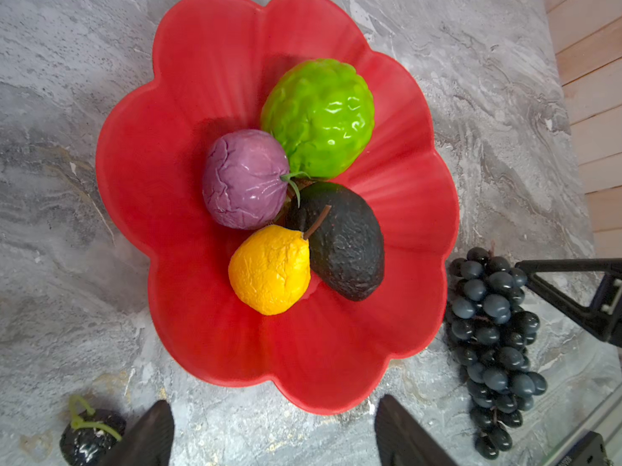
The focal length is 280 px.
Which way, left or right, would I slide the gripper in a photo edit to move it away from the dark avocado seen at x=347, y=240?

left

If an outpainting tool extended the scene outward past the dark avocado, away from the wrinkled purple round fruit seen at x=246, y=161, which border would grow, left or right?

right

